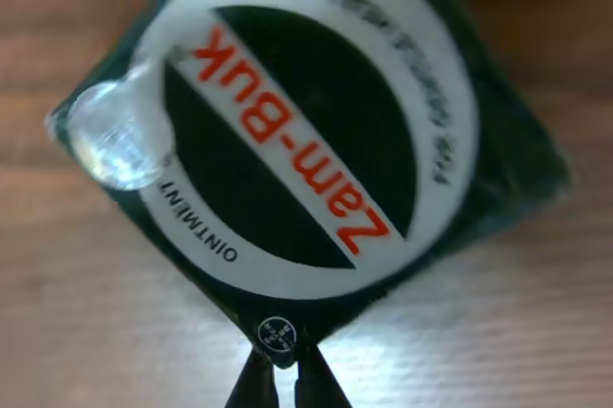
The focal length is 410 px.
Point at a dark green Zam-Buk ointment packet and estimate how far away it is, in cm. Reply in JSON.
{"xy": [307, 136], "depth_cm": 7.1}
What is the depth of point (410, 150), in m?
0.07
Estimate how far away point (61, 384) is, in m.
0.12
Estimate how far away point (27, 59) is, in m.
0.09
